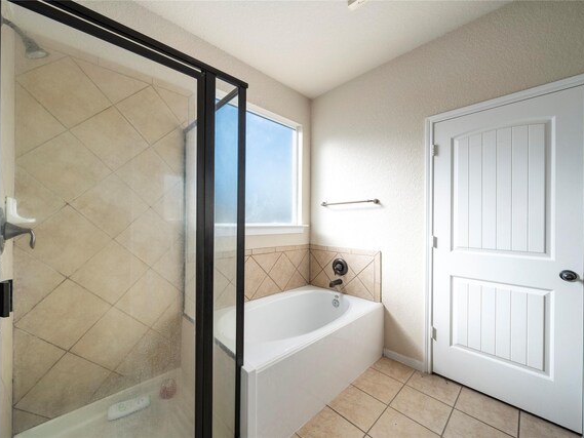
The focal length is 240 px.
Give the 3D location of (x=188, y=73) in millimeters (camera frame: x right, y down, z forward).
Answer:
(-465, -648, 1050)

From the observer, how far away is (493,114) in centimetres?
163

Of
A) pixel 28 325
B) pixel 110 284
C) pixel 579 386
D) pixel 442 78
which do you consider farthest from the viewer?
pixel 442 78

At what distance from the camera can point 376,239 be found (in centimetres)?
217

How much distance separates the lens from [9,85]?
0.75 metres

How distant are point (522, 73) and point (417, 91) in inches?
23.7

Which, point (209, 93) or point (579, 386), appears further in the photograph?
point (579, 386)

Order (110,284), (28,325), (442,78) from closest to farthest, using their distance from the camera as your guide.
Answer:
1. (28,325)
2. (110,284)
3. (442,78)

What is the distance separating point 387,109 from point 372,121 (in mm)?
152

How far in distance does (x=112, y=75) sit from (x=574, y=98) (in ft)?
7.71

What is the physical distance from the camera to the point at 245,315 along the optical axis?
1.93 meters

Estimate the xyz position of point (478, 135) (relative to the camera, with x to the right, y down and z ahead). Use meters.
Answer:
(1.26, -0.56, 1.69)

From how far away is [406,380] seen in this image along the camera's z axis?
5.97ft

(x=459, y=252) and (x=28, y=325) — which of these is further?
(x=459, y=252)

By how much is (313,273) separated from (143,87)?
217 cm

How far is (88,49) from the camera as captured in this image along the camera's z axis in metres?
0.90

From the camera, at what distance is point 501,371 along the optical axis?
1.61 meters

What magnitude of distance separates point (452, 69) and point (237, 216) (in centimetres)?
187

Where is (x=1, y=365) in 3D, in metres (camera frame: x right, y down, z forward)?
(-0.91, 0.46, 0.71)

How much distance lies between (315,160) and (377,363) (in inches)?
78.5

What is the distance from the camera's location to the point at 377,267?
7.05ft

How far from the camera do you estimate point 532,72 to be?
151 cm

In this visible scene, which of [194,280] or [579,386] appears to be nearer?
[194,280]
